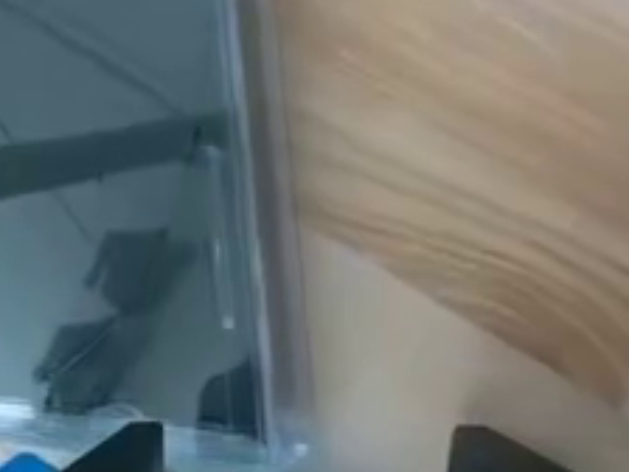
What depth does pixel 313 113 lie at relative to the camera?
112 mm

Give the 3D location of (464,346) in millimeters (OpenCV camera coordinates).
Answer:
(17, 13, 110)

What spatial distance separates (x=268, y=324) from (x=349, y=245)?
0.052ft

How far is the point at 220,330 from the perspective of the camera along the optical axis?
12.2 centimetres

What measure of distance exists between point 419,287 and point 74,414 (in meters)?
0.059

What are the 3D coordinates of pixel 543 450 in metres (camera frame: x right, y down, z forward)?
(0.026, 0.025, 0.108)

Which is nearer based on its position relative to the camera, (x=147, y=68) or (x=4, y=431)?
(x=147, y=68)

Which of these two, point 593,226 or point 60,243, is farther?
point 60,243

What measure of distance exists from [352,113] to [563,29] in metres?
0.025

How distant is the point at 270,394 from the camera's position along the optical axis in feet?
0.398

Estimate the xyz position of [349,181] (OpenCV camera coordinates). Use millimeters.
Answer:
(4, -6, 112)

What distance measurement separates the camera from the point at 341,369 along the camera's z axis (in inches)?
4.60

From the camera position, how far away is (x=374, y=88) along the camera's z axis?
10.8 cm

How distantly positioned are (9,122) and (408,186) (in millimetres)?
59

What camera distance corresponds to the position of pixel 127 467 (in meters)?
0.088

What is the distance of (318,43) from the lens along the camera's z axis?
110 millimetres

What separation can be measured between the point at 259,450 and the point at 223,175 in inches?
1.50

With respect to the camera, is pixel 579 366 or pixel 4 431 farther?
pixel 4 431

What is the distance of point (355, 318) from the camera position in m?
0.115

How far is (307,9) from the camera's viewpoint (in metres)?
0.109
